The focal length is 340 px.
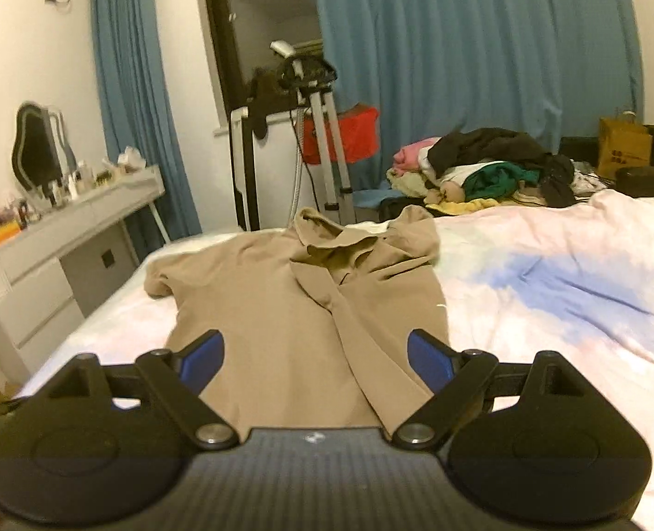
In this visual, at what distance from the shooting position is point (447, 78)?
134.2 cm

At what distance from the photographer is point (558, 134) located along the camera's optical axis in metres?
1.269

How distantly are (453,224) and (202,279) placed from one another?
0.483 metres

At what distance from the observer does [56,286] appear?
3.242 ft

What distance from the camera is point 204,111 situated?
1699mm

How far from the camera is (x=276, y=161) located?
173.2cm

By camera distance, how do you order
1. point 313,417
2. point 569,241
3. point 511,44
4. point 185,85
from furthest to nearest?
1. point 185,85
2. point 511,44
3. point 569,241
4. point 313,417

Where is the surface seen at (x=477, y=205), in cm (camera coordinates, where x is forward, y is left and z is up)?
(112.0, -53.0, 20.5)

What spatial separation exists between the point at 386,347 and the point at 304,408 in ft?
0.385

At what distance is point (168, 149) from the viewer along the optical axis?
1.698 metres

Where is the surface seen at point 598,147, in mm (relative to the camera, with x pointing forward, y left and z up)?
(1223, -1351, 557)

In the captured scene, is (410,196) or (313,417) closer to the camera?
(313,417)

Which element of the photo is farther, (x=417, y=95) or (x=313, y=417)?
(x=417, y=95)

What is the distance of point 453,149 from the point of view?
112.8cm

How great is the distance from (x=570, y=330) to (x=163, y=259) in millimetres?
699

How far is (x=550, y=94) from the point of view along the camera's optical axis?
120.8 centimetres

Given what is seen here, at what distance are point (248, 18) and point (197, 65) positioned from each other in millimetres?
395

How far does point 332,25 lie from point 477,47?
2.196 feet

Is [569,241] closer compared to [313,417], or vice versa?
[313,417]

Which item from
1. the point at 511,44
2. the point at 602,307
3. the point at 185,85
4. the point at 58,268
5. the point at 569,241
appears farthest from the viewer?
the point at 185,85

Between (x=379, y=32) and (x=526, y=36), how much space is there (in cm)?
70.4

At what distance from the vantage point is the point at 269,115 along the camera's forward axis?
1640mm

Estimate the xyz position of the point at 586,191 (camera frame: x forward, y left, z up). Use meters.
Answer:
(1.034, -1.012, 0.272)
